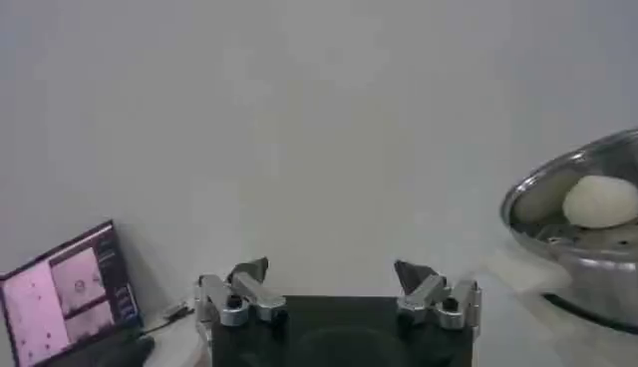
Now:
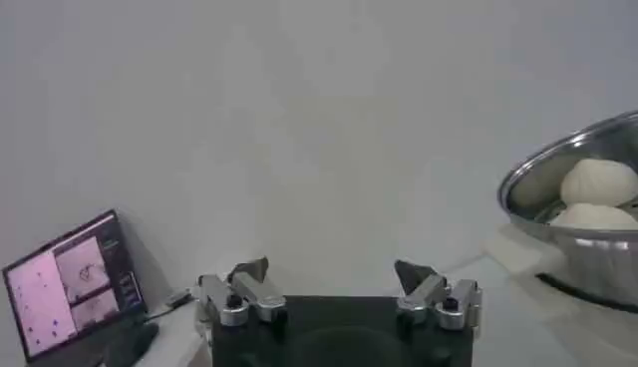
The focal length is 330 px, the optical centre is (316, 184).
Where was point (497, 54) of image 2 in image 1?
[498, 69]
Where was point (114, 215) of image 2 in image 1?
[111, 226]
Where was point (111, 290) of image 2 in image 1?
[106, 302]
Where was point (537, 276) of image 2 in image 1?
[542, 295]
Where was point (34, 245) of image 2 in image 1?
[30, 256]
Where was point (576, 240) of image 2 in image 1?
[580, 260]
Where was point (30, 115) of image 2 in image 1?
[31, 125]
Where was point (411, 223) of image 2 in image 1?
[411, 238]
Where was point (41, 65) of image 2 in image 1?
[44, 76]
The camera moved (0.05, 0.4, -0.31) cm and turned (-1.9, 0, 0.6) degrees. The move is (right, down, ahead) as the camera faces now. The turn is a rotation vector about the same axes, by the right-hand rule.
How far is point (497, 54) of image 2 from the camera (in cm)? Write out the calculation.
Same point in image 1: (498, 69)
Lens distortion: small
With the camera's turn undone = (498, 69) rotated by (1.9, 0, -0.6) degrees = (499, 55)
Disparity in x = 499 - 497 = 2 px, too small to triangulate
Depth by eye: about 58.6 cm
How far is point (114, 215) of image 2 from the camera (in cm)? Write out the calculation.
Same point in image 1: (111, 226)
Lens distortion: small
With the camera's turn undone = (111, 226) rotated by (1.9, 0, -0.6) degrees = (112, 217)
Disparity in x = 112 - 114 = -2 px, too small to triangulate
Depth by eye: about 78.1 cm
